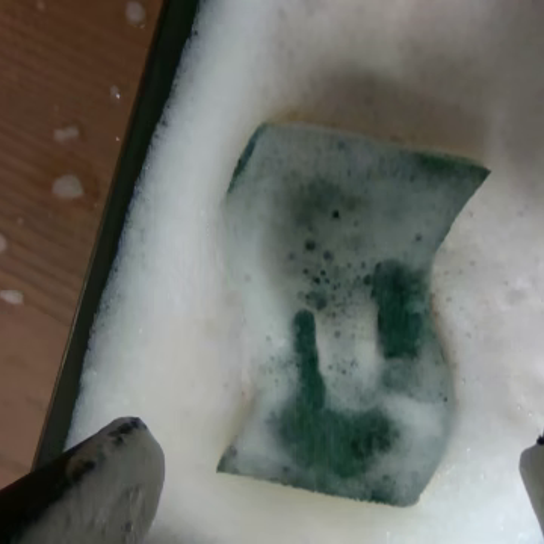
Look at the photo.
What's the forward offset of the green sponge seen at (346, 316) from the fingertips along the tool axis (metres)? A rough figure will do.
0.07 metres.
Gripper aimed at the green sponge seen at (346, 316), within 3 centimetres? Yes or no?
Yes.
